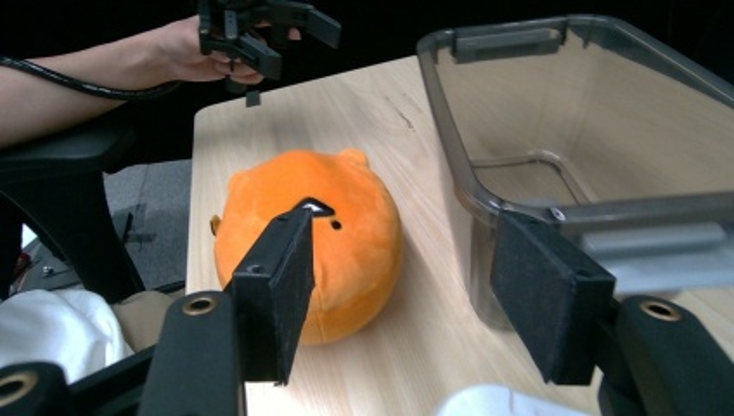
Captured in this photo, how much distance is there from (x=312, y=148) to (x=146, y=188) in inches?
56.82

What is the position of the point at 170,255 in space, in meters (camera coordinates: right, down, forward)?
(-0.673, 0.158, 1.286)

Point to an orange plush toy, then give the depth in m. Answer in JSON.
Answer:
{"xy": [324, 229], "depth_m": 0.207}

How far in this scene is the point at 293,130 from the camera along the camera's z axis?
48.1 centimetres

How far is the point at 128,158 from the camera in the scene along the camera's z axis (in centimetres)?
135.3

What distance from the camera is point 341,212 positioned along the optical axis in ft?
0.711

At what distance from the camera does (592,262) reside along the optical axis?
0.073 metres

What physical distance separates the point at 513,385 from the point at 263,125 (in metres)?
0.415

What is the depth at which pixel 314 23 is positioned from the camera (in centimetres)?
39.2

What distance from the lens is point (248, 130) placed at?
0.494 metres

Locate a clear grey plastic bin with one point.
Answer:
[598, 130]

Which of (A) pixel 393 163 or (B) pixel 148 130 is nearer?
(A) pixel 393 163

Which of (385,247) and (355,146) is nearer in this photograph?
(385,247)

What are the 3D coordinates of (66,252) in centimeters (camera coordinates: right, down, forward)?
(-40.1, 5.7, 49.9)

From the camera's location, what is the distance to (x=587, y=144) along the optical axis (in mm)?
346

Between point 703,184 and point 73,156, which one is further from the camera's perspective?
point 73,156

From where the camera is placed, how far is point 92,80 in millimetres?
402

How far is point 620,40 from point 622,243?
209 mm

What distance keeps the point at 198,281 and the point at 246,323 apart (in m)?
0.279
